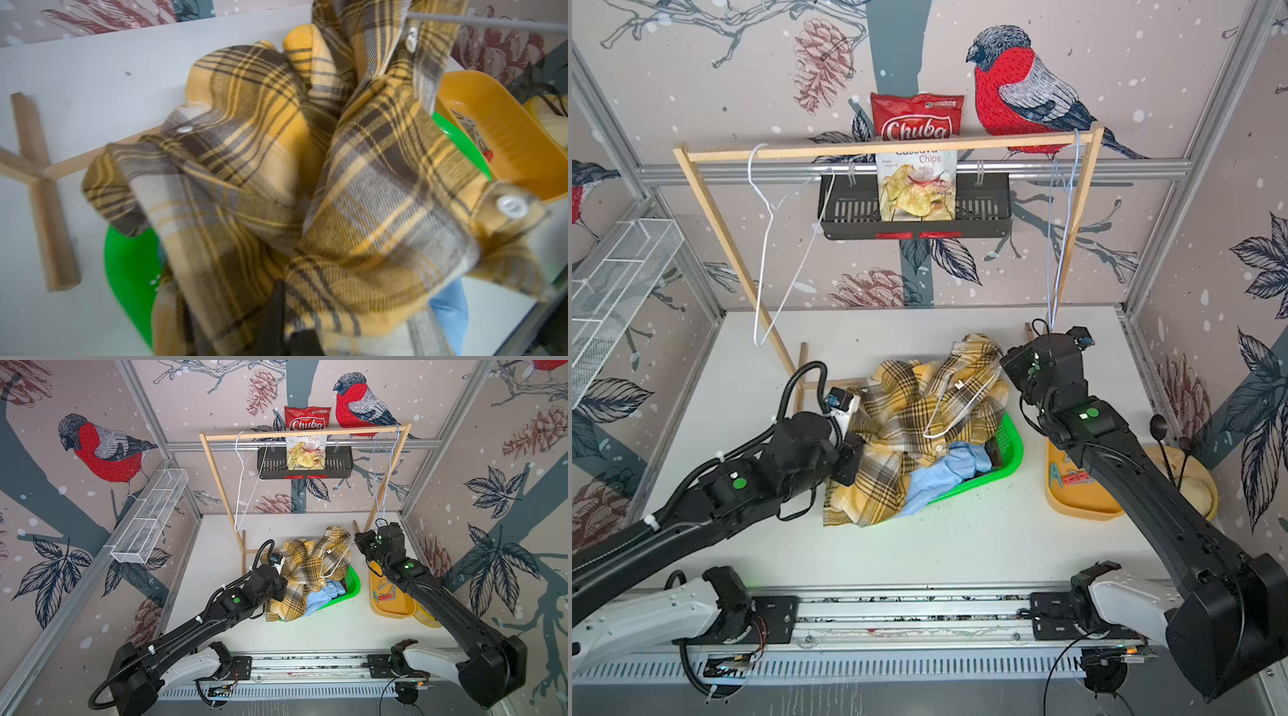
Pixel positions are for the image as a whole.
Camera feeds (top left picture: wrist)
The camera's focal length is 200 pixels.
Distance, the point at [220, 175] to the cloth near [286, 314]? 101 millimetres
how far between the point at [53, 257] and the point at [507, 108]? 714 millimetres
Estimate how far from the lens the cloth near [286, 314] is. 71 millimetres
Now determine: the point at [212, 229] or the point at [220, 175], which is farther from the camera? The point at [220, 175]
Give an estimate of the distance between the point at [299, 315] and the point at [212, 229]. 72 millimetres
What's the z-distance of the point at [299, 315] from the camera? 70 millimetres
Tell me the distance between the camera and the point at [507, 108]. 373 millimetres
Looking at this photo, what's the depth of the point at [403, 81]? 142 millimetres
